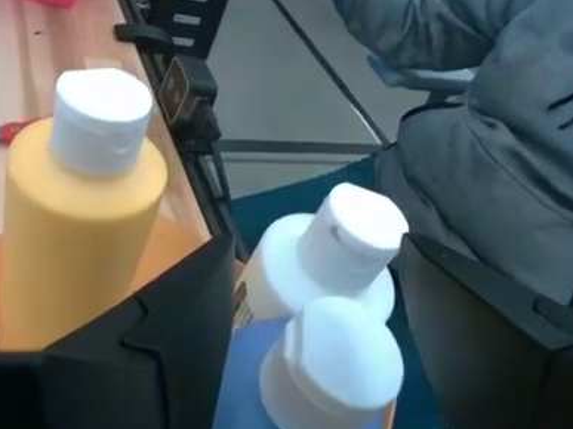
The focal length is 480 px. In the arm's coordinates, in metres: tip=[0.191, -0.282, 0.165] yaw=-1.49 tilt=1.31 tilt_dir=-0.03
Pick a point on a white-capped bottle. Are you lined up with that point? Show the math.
White-capped bottle: pixel (326, 364)
Where the gripper would land if lowered vertically: (270, 339)
Offset right in the picture: about 0.004 m
Offset up in the picture: about -0.020 m
Picture right, in the arm's axes = (cos(yaw), sin(yaw)) = (cos(-1.49), sin(-1.49)) = (0.081, -0.997)
Picture up, in the arm's axes = (-sin(yaw), cos(yaw)) = (0.997, 0.081)
Move = offset right * picture right + offset up * picture up = 0.004 * (0.081, -0.997) + (-0.020) * (0.997, 0.081) = (-0.020, -0.006) m
Target = tip + move = (0.191, -0.282) + (-0.020, -0.006) = (0.171, -0.288) m
Distance to move = sqrt((-0.020)^2 + (-0.006)^2) = 0.021 m
Lined up (within 0.02 m)? 0.021 >= 0.02, so no
